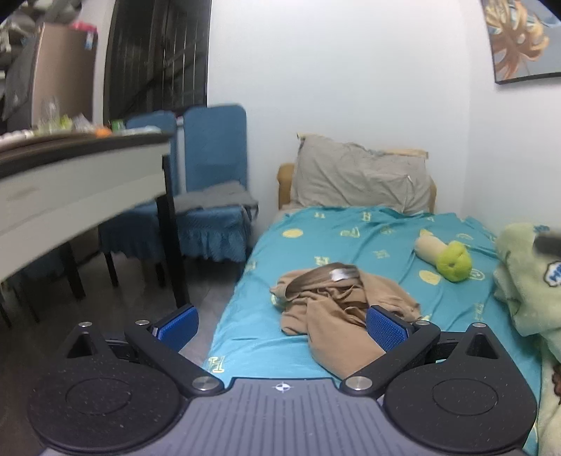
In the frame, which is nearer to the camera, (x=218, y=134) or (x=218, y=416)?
(x=218, y=416)

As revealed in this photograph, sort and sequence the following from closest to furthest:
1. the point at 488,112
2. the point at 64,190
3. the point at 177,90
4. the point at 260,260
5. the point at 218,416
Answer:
1. the point at 218,416
2. the point at 64,190
3. the point at 260,260
4. the point at 488,112
5. the point at 177,90

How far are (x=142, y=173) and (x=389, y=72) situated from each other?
1309mm

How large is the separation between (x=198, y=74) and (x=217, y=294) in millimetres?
1297

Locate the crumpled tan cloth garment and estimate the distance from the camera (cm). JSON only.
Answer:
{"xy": [337, 305], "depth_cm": 41.8}

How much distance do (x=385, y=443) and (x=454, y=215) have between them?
4.674ft

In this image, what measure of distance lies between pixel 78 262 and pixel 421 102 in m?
2.386

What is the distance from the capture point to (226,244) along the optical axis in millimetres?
1153

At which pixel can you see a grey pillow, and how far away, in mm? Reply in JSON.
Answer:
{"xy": [358, 175], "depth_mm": 1140}

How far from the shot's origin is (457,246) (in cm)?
62.0

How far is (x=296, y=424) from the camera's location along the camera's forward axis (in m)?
0.046

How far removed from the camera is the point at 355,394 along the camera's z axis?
0.056 metres

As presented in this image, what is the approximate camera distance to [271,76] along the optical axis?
1.210m

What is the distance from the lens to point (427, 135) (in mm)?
1203

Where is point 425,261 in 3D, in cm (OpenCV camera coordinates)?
(42.6, 5.1, 69.7)

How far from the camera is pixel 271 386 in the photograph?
0.059 meters

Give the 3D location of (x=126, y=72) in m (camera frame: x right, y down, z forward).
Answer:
(-1.142, -1.256, 1.337)

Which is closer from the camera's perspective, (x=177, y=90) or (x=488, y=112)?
(x=488, y=112)

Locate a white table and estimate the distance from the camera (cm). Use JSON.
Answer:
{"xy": [70, 175], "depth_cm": 37.8}

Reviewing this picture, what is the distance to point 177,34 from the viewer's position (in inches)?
47.90
